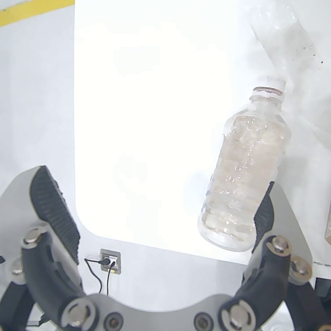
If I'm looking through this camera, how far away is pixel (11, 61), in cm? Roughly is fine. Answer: Close to 114 cm.
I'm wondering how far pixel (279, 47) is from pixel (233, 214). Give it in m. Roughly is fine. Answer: Around 0.20 m.
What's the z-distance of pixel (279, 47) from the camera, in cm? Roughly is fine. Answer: 24 cm.
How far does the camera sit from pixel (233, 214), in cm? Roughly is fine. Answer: Its depth is about 21 cm.
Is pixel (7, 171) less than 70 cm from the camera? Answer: nope
